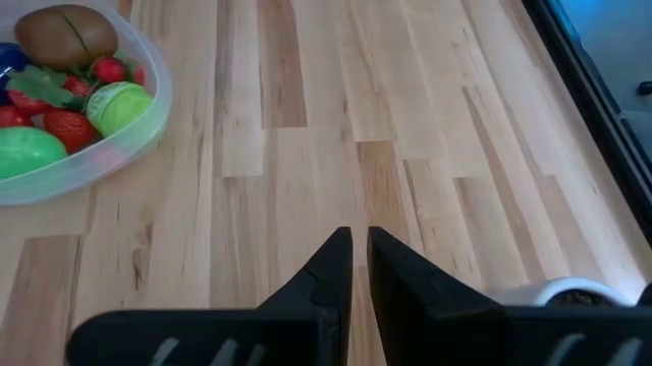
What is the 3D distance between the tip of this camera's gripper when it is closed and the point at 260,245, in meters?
0.17

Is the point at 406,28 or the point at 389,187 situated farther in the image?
the point at 406,28

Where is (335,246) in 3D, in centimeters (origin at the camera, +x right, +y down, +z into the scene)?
(0.1, 1.7, 8.8)

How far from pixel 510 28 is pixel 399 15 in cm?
15.2

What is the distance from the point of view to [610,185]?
342 millimetres

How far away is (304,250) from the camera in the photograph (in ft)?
0.88

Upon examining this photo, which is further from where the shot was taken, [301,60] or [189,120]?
[301,60]

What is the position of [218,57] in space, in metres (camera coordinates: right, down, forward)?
(-0.119, -0.133, 0.341)

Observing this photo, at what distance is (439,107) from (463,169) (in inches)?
2.99

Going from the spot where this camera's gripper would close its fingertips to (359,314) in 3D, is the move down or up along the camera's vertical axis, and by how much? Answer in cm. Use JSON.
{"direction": "down", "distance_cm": 8.2}

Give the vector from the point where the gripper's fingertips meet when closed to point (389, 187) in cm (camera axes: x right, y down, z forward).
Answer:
(4.2, -1.6, 19.5)

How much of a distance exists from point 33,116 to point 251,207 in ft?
0.59

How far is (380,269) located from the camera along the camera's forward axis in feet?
0.28

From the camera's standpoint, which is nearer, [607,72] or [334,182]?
[334,182]

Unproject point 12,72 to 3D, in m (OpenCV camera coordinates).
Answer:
(-0.237, -0.083, 0.242)

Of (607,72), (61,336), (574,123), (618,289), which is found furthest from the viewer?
(607,72)

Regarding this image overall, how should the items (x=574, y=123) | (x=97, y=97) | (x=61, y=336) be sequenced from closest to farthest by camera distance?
1. (x=61, y=336)
2. (x=97, y=97)
3. (x=574, y=123)

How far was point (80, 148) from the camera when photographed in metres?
0.26

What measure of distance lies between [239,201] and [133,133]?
3.68 inches

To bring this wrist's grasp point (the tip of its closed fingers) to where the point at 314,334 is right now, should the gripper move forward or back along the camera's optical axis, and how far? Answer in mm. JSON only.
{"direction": "back", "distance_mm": 74}

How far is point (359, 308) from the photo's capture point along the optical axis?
0.838 ft

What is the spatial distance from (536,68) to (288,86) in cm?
30.8

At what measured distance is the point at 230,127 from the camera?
307 millimetres

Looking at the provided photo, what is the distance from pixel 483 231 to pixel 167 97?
294mm

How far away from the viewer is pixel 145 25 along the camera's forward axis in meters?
0.35

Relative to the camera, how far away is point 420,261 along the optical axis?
7.8cm

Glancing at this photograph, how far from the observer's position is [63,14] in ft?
0.83
